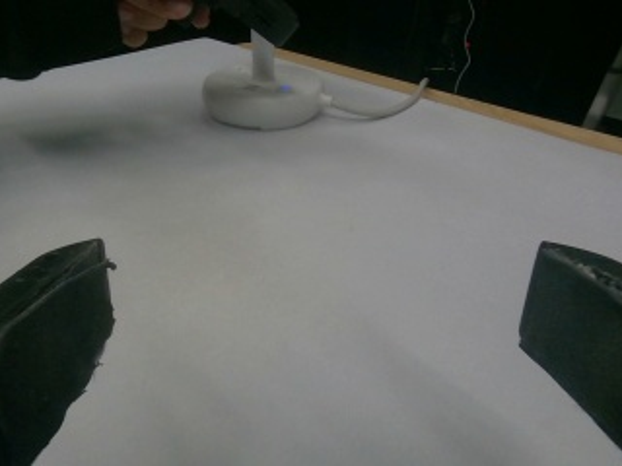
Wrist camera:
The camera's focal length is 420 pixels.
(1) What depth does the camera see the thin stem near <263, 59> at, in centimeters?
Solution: 38.7
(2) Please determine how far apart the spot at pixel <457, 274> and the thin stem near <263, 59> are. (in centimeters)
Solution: 26.5
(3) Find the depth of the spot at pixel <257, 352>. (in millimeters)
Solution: 189
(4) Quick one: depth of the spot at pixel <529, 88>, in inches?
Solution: 70.0
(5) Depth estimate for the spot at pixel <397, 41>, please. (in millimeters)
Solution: 2050
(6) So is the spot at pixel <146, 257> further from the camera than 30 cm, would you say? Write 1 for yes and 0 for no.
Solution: 0
